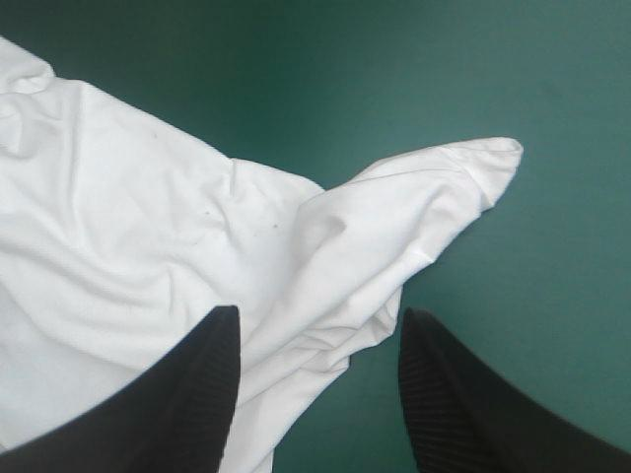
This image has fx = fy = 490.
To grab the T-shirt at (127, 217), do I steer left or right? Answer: left
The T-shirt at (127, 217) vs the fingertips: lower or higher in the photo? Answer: higher
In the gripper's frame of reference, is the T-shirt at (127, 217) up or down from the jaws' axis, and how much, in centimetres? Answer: down 6.5 cm
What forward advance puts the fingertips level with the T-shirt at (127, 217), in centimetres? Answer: approximately 25.4 cm
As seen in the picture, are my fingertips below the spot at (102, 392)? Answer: no
